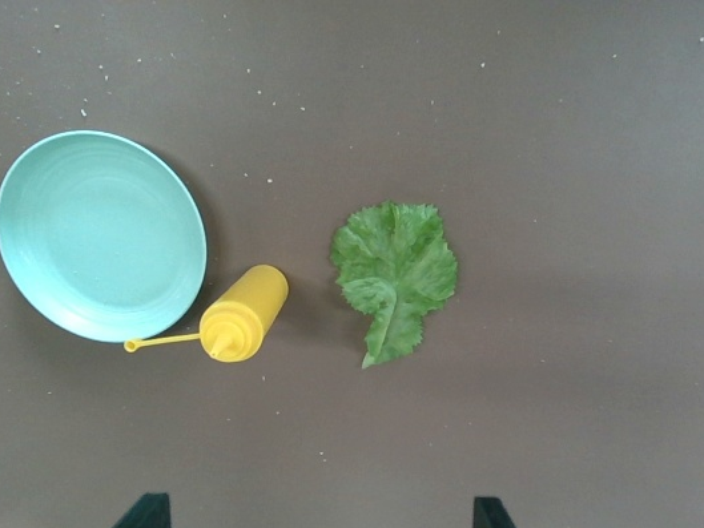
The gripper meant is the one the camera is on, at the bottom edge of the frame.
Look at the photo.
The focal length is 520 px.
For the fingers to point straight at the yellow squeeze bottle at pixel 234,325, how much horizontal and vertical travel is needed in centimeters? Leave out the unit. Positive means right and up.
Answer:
-7.7, 3.3
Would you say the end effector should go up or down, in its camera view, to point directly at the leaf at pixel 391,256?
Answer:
up
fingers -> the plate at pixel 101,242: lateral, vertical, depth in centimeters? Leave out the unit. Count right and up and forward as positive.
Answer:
-23.8, 9.7, 34.9
